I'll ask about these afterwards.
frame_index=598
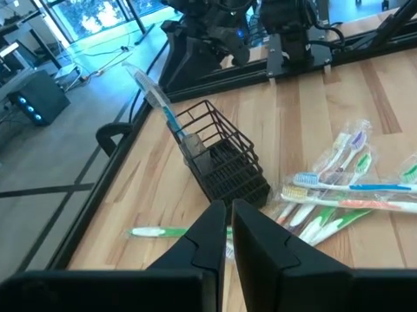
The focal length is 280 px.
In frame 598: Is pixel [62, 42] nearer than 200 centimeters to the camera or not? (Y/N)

N

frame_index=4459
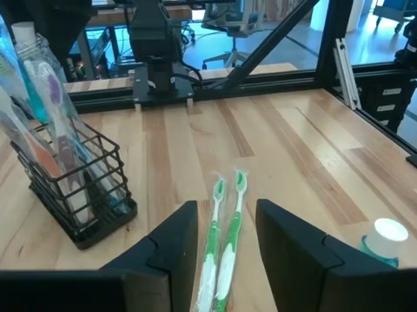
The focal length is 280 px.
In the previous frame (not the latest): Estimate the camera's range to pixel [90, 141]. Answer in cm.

roughly 262.8 centimeters

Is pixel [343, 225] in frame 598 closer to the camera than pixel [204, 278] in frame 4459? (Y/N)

N

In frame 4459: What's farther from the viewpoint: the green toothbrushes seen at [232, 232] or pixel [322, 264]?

the green toothbrushes seen at [232, 232]

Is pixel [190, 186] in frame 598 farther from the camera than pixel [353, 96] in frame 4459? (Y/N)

N

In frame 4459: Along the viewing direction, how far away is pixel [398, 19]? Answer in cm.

roughly 355.5 centimeters

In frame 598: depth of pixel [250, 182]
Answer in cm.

roughly 37.5 centimeters

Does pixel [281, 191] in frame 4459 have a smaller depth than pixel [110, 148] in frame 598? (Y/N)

Y

